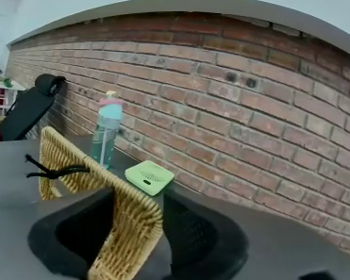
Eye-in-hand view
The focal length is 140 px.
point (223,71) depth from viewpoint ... 48.0 centimeters.
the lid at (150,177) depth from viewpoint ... 48.1 centimeters.
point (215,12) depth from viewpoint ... 40.4 centimeters.
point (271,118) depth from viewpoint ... 45.7 centimeters.
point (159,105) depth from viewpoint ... 57.2 centimeters.
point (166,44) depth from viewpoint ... 52.5 centimeters.
